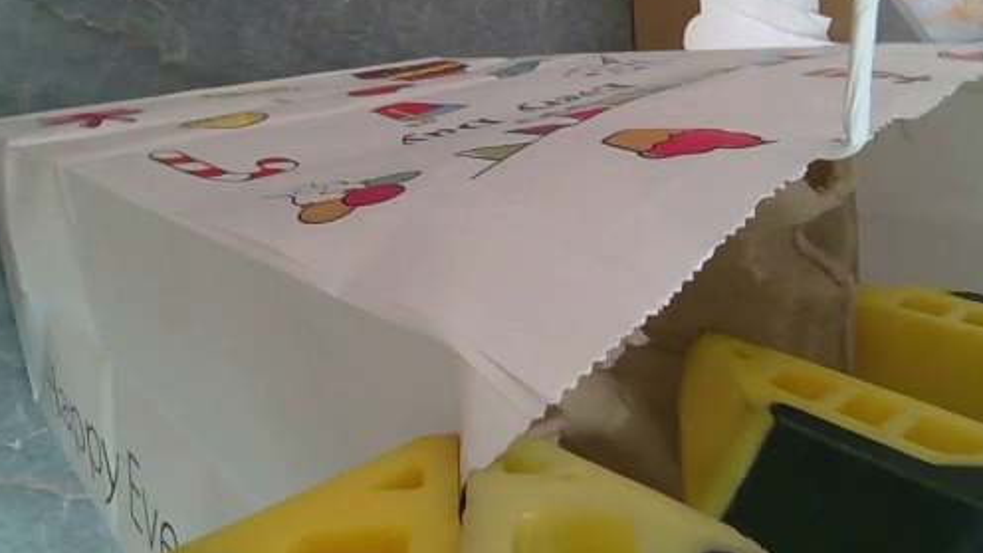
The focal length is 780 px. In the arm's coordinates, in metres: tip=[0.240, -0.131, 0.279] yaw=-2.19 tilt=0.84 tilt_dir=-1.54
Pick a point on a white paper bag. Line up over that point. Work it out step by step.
White paper bag: pixel (337, 296)
Going straight down, the gripper lands at: (25, 285)
Offset right in the picture ≈ -0.007 m (measured parallel to the ground, though from here the point appears right of the landing spot)
Offset up in the picture ≈ 0.020 m
Picture right, in the arm's axes = (cos(yaw), sin(yaw)) = (cos(-2.19), sin(-2.19)) = (-0.580, -0.814)
Picture up, in the arm's axes = (-sin(yaw), cos(yaw)) = (0.814, -0.580)
Move = offset right × picture right + offset up × picture up = -0.007 × (-0.580, -0.814) + 0.020 × (0.814, -0.580) = (0.020, -0.006) m
New position = tip + move = (0.240, -0.131) + (0.020, -0.006) = (0.260, -0.137) m
Distance to move = √(0.020² + (-0.006)²) = 0.021 m
Already lined up (within 0.02 m)? 0.021 ≥ 0.02, so no
